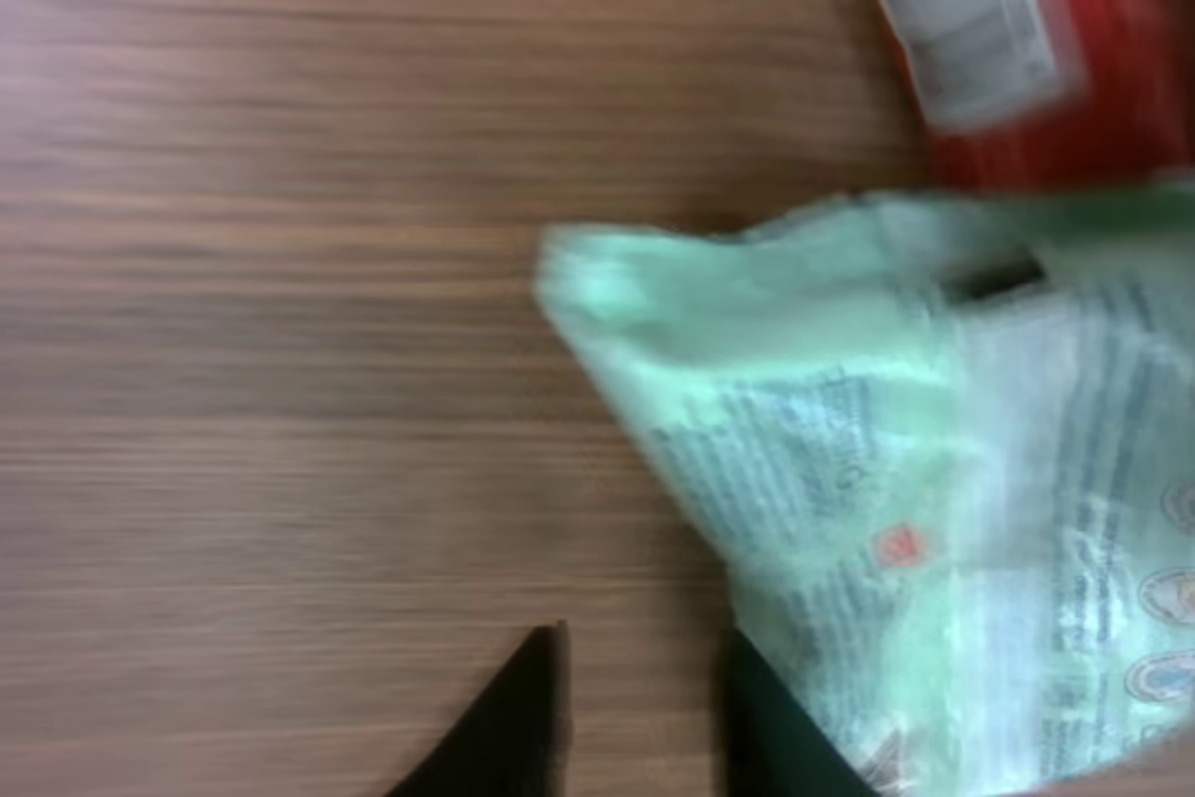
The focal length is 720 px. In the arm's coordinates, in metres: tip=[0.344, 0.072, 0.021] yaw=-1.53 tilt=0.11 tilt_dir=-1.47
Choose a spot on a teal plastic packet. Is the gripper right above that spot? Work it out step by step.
Teal plastic packet: pixel (948, 446)
Where the gripper would land: (619, 527)
Error right in the image ~ 0.037 m
Error up in the image ~ 0.030 m
Image right, in the arm's axes = (cos(yaw), sin(yaw)) = (cos(-1.53), sin(-1.53)) = (0.041, -0.999)
Image up, in the arm's axes = (-sin(yaw), cos(yaw)) = (0.999, 0.041)
Move = error right * image right + error up * image up = 0.037 * (0.041, -0.999) + 0.030 * (0.999, 0.041) = (0.031, -0.036) m
Target = tip + move = (0.344, 0.072) + (0.031, -0.036) = (0.375, 0.036) m
Length of the move = sqrt(0.031**2 + (-0.036)**2) = 0.048 m
Lined up (within 0.02 m)? 0.048 >= 0.02, so no
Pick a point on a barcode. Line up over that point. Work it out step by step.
Barcode: pixel (979, 43)
Where the gripper would land: (619, 527)
Error right in the image ~ 0.043 m
Error up in the image ~ 0.074 m
Image right, in the arm's axes = (cos(yaw), sin(yaw)) = (cos(-1.53), sin(-1.53)) = (0.041, -0.999)
Image up, in the arm's axes = (-sin(yaw), cos(yaw)) = (0.999, 0.041)
Move = error right * image right + error up * image up = 0.043 * (0.041, -0.999) + 0.074 * (0.999, 0.041) = (0.076, -0.040) m
Target = tip + move = (0.344, 0.072) + (0.076, -0.040) = (0.420, 0.032) m
Length of the move = sqrt(0.076**2 + (-0.040)**2) = 0.086 m
Lined up before the move (within 0.02 m)? 0.086 >= 0.02, so no
